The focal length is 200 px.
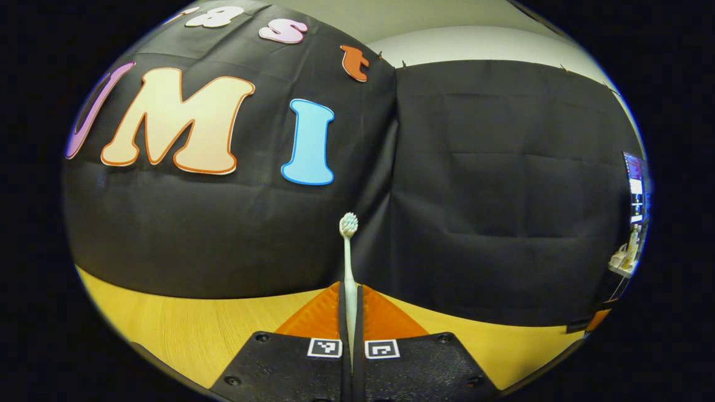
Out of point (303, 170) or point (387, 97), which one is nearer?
point (303, 170)

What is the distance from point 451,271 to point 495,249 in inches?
8.06

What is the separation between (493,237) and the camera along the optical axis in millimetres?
600

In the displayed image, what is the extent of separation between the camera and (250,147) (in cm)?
41.8

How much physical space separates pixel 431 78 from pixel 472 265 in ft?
3.24

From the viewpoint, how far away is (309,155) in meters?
0.55

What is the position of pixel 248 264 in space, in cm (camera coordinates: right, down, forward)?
(-26.4, 17.4, 40.7)

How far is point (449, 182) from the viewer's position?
0.72 m

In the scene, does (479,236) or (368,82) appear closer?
(479,236)

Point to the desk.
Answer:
(193, 329)

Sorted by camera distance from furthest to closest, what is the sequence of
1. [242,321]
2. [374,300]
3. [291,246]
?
1. [291,246]
2. [242,321]
3. [374,300]

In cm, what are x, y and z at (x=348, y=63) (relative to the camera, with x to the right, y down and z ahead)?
(-3.5, -66.9, 65.9)

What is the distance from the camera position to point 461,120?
690 mm

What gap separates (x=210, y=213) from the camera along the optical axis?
0.35 meters

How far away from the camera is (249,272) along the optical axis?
0.41 m

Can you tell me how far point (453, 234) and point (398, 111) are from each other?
2.225 feet

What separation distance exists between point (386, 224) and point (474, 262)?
40.9 centimetres

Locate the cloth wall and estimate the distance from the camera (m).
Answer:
(491, 192), 0.620 m

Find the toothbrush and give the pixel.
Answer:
(348,267)

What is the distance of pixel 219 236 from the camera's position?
359mm
